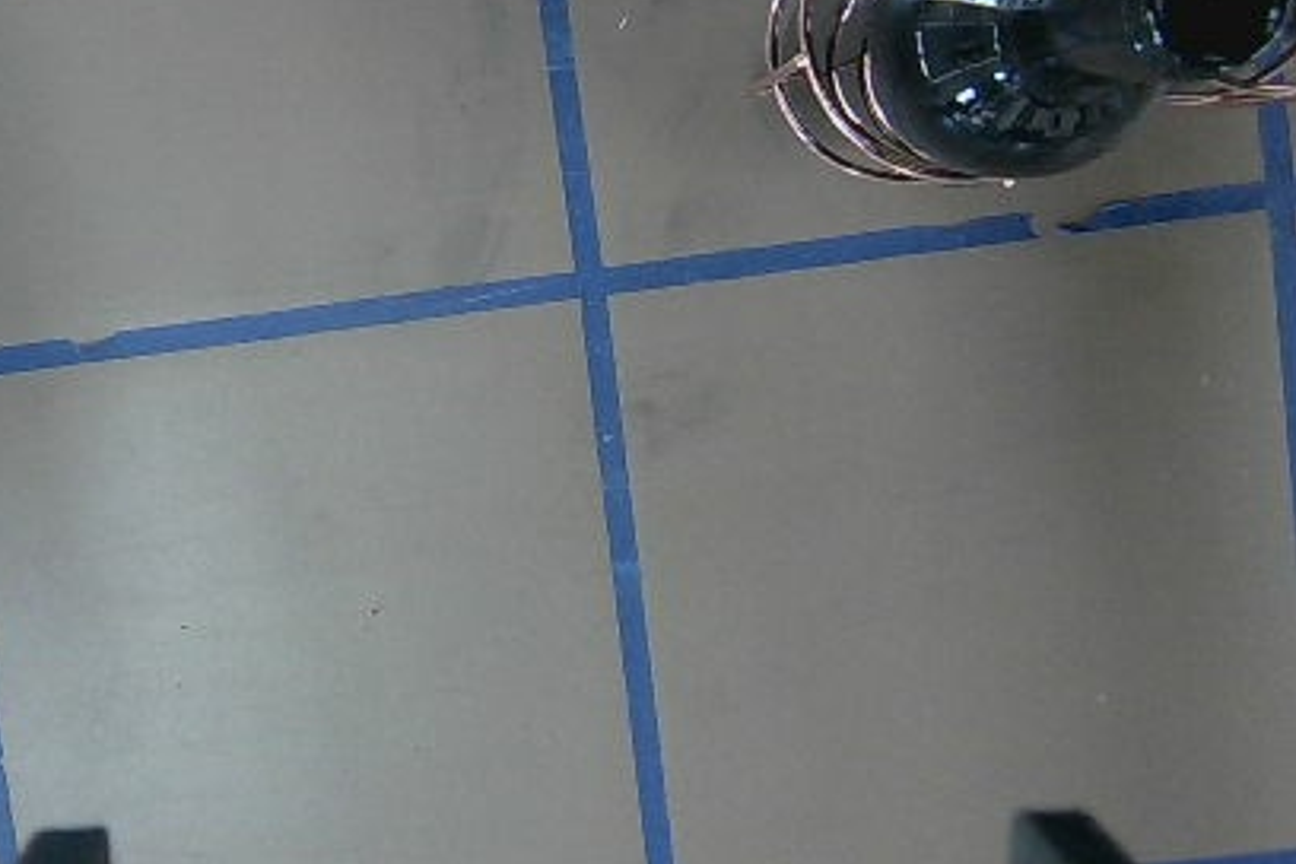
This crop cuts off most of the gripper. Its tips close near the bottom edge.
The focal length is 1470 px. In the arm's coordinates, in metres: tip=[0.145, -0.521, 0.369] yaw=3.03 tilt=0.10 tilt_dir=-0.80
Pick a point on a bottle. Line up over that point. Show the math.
Bottle: at (1024, 39)
Going straight down, the gripper lands at: (560, 442)
Gap right in the image ≈ 0.110 m
Gap up in the image ≈ 0.114 m
Image right, in the arm's axes = (cos(yaw), sin(yaw)) = (cos(3.03), sin(3.03)) = (-0.994, 0.111)
Image up, in the arm's axes = (-sin(yaw), cos(yaw)) = (-0.111, -0.994)
Move = gap right × image right + gap up × image up = 0.110 × (-0.994, 0.111) + 0.114 × (-0.111, -0.994) = (-0.122, -0.101) m
Target = tip + move = (0.145, -0.521) + (-0.122, -0.101) = (0.023, -0.622) m
Distance to move = √((-0.122)² + (-0.101)²) = 0.158 m
Lined up before moving (within 0.02 m)? 0.158 ≥ 0.02, so no
